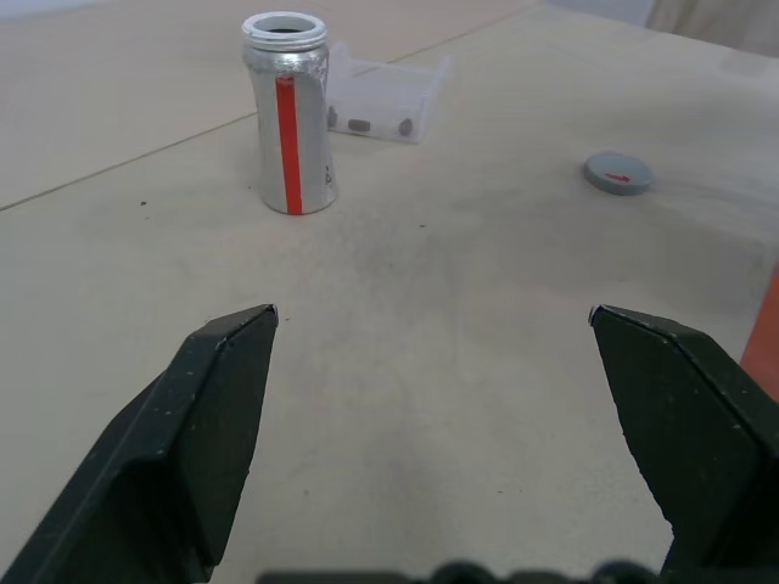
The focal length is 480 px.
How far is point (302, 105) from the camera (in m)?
0.267
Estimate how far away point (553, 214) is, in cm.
32.5
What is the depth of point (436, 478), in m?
0.190
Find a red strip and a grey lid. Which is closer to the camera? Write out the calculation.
Red strip: pixel (285, 84), depth ~ 25.9 cm
Grey lid: pixel (612, 173), depth ~ 35.8 cm
Compare the depths: 25.9 < 35.8
Answer: red strip
